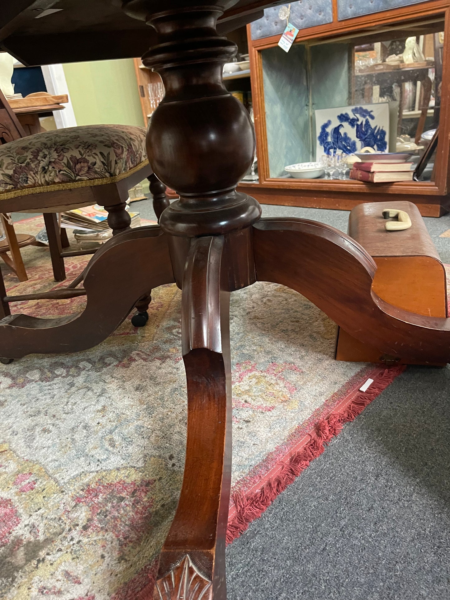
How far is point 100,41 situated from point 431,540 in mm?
1073

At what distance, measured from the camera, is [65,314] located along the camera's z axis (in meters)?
1.26

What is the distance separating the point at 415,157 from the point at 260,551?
65.1 inches

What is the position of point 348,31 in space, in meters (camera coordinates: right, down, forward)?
(0.48, -1.04, 1.74)

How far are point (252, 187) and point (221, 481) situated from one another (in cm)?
194

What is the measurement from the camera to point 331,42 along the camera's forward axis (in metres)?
1.91

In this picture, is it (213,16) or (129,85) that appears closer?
(213,16)

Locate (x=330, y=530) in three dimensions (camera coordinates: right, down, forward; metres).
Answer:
(0.12, 0.27, 0.54)

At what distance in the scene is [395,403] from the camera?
2.43ft

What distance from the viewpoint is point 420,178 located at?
172cm

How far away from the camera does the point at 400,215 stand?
0.93 m

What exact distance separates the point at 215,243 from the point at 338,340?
342 millimetres

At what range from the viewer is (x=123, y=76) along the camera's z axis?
2.88m

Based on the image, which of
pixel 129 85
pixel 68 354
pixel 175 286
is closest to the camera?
pixel 68 354

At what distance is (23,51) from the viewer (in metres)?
0.92

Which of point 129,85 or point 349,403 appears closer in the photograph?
point 349,403

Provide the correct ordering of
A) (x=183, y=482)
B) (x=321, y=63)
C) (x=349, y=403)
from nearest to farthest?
(x=183, y=482) < (x=349, y=403) < (x=321, y=63)

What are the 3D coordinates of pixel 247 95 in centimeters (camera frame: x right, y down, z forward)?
(12, -105, 233)

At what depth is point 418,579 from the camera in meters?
0.47

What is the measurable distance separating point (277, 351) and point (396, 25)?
4.81 feet

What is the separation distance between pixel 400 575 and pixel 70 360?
0.77 m

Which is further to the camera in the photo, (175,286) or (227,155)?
(175,286)

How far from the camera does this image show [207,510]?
479 mm
